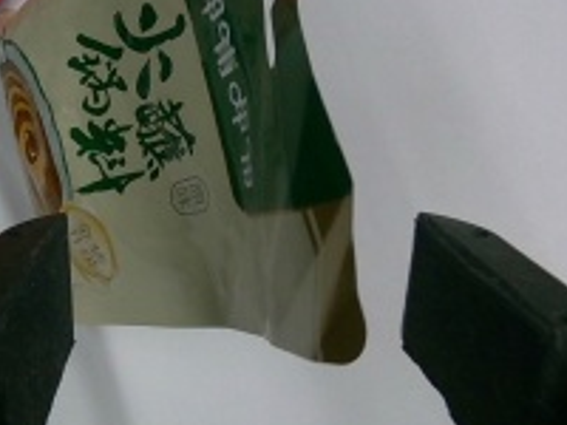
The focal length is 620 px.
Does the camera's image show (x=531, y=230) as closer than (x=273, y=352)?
No

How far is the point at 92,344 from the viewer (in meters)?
0.241

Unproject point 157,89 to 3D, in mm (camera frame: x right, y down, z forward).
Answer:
(-32, -31, 153)

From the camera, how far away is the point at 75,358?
9.34 inches

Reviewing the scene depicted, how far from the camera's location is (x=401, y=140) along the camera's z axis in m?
0.316

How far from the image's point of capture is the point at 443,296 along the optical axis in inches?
3.76

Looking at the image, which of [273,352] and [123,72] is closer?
[123,72]

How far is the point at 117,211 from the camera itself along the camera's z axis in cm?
17.9

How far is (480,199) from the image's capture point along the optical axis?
324mm

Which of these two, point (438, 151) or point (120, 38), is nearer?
point (120, 38)

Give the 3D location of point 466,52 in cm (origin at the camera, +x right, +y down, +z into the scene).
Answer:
(9.4, -8.5, 34.3)

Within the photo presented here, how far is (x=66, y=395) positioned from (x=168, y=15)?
0.161 metres

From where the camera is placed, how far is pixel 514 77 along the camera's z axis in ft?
1.148

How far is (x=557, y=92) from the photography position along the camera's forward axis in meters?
0.358

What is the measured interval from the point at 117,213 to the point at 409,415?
0.563ft

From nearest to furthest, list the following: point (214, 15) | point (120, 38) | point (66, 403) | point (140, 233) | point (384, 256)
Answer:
point (214, 15) < point (120, 38) < point (140, 233) < point (66, 403) < point (384, 256)

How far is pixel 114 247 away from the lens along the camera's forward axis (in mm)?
186

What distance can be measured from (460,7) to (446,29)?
18mm

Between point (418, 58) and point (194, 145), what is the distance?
210 mm

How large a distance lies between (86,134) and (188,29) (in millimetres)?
55

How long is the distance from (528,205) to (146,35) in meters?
0.245

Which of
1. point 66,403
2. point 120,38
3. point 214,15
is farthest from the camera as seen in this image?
point 66,403

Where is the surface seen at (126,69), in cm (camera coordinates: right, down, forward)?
(-4.1, -3.8, 15.7)
